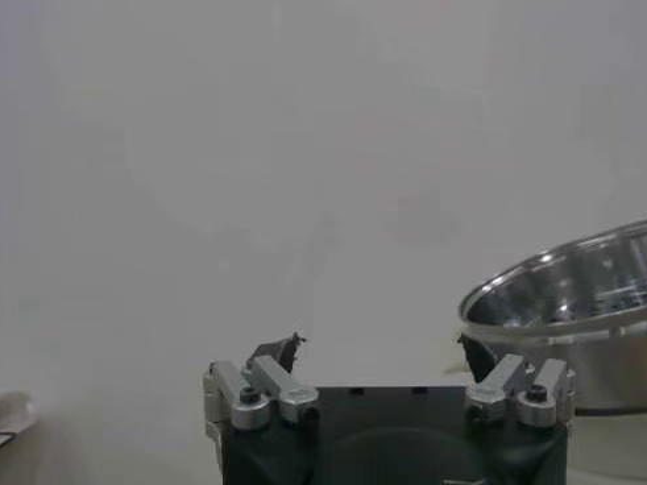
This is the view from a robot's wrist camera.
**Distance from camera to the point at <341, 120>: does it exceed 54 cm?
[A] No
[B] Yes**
[B]

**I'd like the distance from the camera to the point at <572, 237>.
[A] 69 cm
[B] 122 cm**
[A]

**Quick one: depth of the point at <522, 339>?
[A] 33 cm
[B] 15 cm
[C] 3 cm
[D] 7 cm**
[A]

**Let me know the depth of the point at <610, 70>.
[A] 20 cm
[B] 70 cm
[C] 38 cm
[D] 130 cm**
[B]

